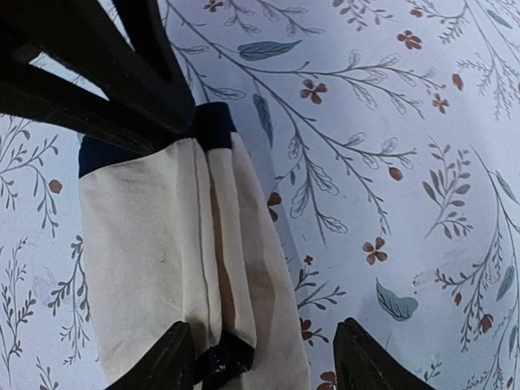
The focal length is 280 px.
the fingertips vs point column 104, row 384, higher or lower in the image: higher
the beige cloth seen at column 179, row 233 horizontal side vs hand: left
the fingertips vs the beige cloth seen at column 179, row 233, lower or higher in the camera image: lower
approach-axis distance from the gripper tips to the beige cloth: 1.9 centimetres
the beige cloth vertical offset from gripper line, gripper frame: 3.3 centimetres up
